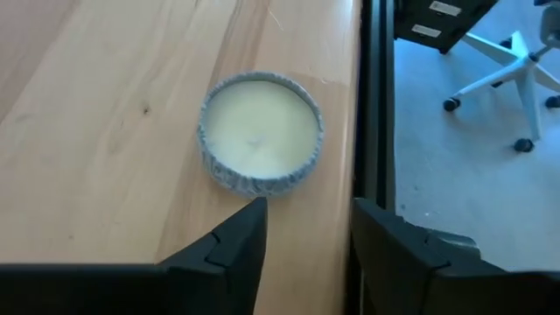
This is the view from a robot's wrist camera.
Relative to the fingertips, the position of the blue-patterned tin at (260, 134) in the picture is higher.
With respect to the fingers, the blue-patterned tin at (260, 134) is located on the left.
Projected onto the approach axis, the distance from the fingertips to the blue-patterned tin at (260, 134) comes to 1.4 inches.
